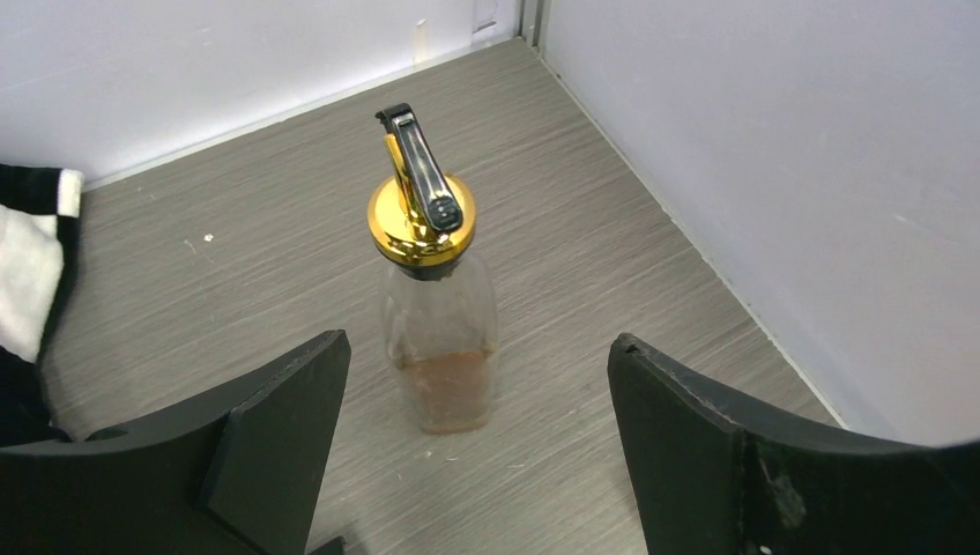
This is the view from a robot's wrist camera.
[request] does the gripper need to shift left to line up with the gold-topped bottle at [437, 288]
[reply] Yes
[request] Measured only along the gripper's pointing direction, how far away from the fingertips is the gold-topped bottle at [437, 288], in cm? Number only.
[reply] 3.9
